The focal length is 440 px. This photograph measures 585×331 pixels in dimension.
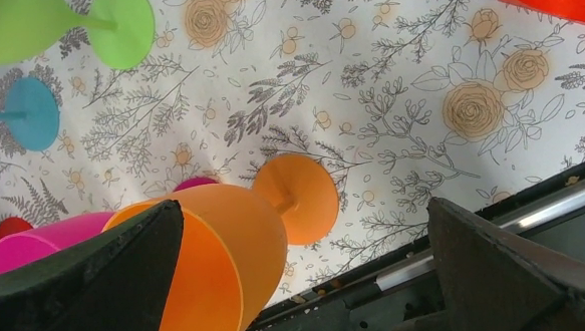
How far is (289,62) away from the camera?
1.101ft

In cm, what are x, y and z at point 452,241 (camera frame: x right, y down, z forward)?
(4.6, 2.2, 12.4)

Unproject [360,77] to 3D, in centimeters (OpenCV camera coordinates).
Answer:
(5.0, -6.5, 31.7)

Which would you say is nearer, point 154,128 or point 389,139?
point 389,139

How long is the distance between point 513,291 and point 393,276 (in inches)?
10.01

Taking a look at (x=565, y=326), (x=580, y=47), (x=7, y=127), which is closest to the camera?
(x=565, y=326)

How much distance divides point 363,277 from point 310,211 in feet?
0.221

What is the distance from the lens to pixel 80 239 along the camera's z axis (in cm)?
23.8

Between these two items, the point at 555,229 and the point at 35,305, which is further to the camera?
the point at 555,229

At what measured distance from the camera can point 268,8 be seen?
335 mm

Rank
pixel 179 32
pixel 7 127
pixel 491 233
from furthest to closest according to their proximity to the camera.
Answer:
pixel 7 127
pixel 179 32
pixel 491 233

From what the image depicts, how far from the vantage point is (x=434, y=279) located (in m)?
0.314

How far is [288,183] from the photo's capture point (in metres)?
0.351

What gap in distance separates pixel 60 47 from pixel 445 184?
1.224 feet

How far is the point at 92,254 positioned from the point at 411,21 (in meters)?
0.266

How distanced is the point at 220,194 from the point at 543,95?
21.5 centimetres

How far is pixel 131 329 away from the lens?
10.9 cm

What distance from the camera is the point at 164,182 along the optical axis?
1.314 feet

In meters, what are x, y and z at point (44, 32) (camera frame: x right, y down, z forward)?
(-0.165, -0.088, 0.289)

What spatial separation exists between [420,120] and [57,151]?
1.173 feet

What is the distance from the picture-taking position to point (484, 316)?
10.2cm

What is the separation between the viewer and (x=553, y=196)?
11.12 inches

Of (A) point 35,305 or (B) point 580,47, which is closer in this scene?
(A) point 35,305
